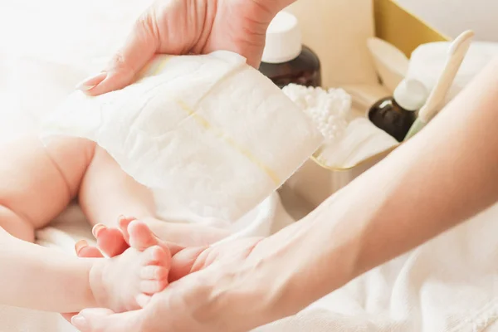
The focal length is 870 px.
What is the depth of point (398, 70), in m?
1.043
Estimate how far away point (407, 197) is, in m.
0.609
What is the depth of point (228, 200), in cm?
69.8
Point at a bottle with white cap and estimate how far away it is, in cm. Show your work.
Pixel: (289, 55)
Endpoints: (274, 18), (301, 85)
Size in pixels = √((301 - 274)² + (85 - 18)²) = 72 px
Physical size ≈ 8.0 cm
Distance from the camera = focal length × physical size / size in pixels = 870 × 8.0 / 72 = 96.7 cm
